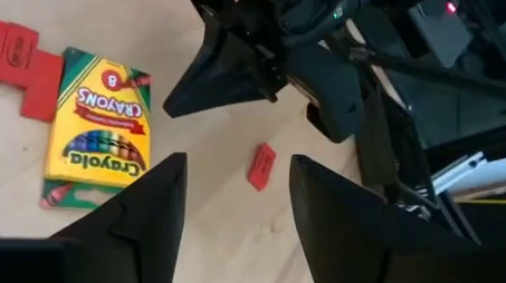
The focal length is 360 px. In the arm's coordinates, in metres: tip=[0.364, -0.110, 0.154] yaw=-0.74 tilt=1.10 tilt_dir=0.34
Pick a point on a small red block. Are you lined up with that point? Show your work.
Small red block: at (258, 175)
Where the gripper would land if it went straight down: (35, 244)
Error right in the image ≈ 0.190 m
Error up in the image ≈ 0.088 m
Image right, in the arm's axes = (cos(yaw), sin(yaw)) = (cos(-0.74), sin(-0.74)) = (0.738, -0.674)
Image up, in the arm's axes = (-sin(yaw), cos(yaw)) = (0.674, 0.738)
Move = error right × image right + error up × image up = 0.190 × (0.738, -0.674) + 0.088 × (0.674, 0.738) = (0.200, -0.063) m
Goal = tip + move = (0.364, -0.110) + (0.200, -0.063) = (0.564, -0.173) m
Length of the move = √(0.200² + (-0.063)²) = 0.210 m
Lined up (within 0.02 m)? 0.210 ≥ 0.02, so no
